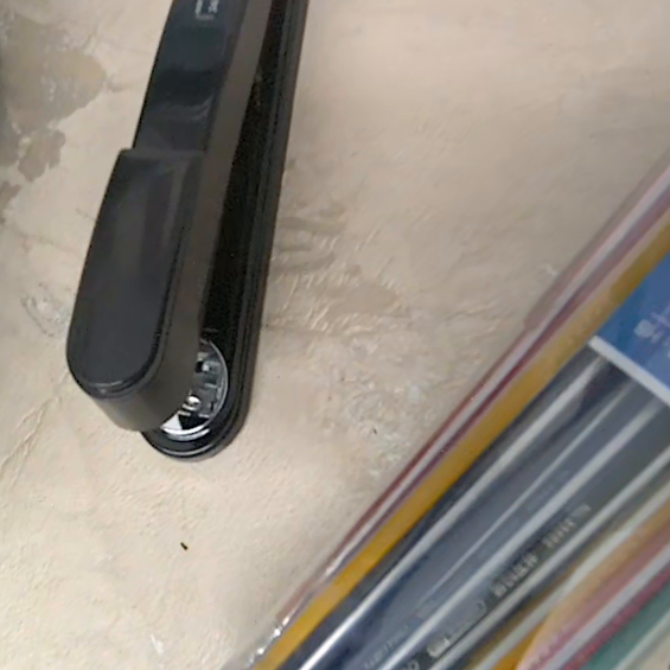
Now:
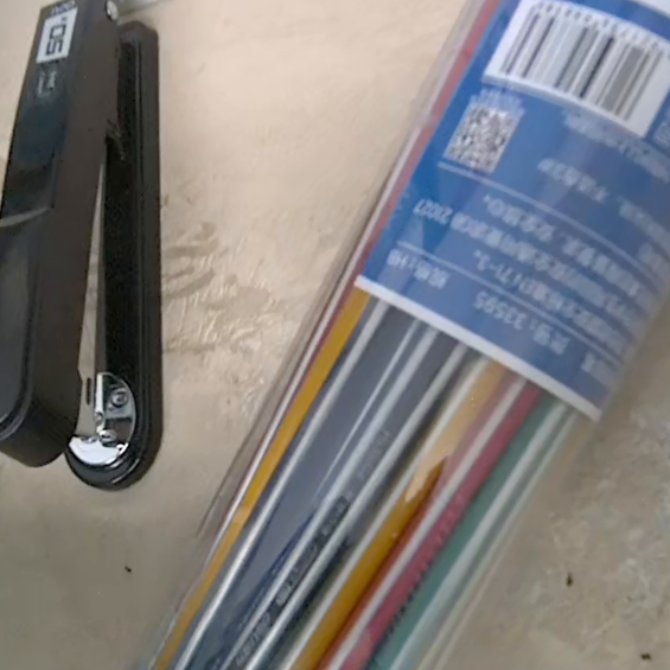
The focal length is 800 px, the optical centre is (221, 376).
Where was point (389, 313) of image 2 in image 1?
[607, 377]
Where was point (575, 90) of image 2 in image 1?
out of view
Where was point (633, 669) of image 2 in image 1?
out of view
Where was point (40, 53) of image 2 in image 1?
out of view
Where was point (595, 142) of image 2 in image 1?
out of view
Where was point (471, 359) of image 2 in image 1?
out of view
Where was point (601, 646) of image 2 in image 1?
out of view
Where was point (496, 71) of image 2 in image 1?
out of view
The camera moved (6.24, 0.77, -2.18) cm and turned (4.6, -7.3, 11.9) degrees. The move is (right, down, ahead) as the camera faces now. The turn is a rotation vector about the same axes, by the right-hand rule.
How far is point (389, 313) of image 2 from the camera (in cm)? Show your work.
Match in image 1: (607, 377)
Lens distortion: small
Corrected for the turn = (607, 377) rotated by (-4.6, 7.3, -11.9) degrees = (739, 347)
Parallax in x = 739 - 389 = 350 px
Pixels from centre = 739 - 221 = 518 px
Depth = (focal length · move right - pixels from centre · move ahead) / parallax = (800 · 6.24 - 518 · (-2.18)) / 350 = (4992 - (-1129.24)) / 350 = 6121.24 / 350 = 17.5 cm
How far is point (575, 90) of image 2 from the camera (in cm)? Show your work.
Match in image 1: out of view, so can't triangulate
Depth by eye ≈ 15.2 cm
